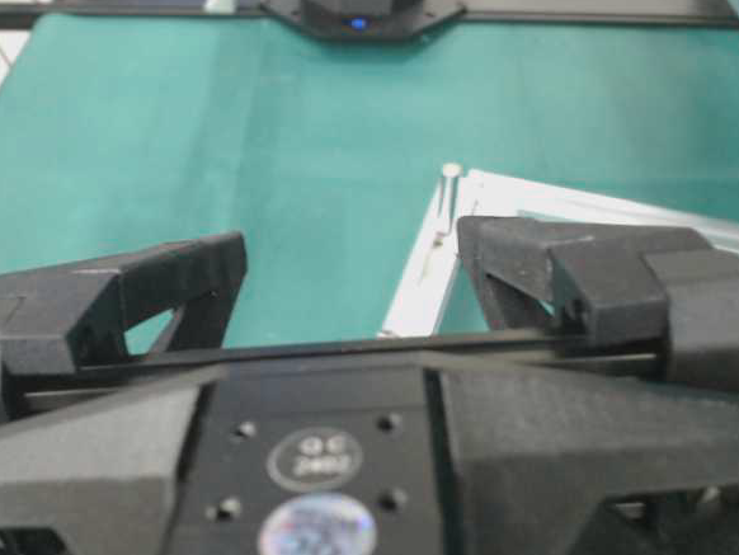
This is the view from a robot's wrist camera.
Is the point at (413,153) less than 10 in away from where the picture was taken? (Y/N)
N
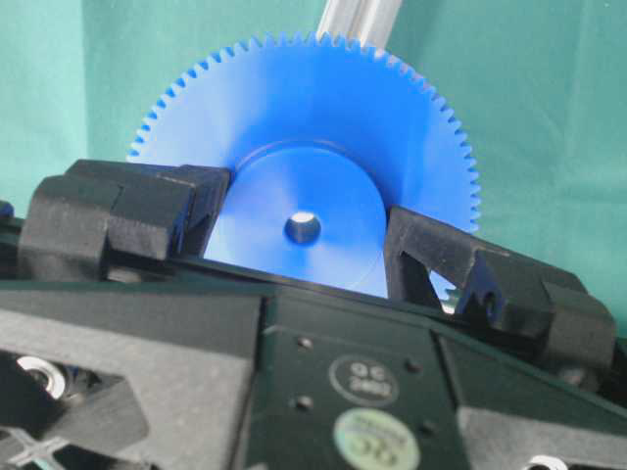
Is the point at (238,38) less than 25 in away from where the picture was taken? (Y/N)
Y
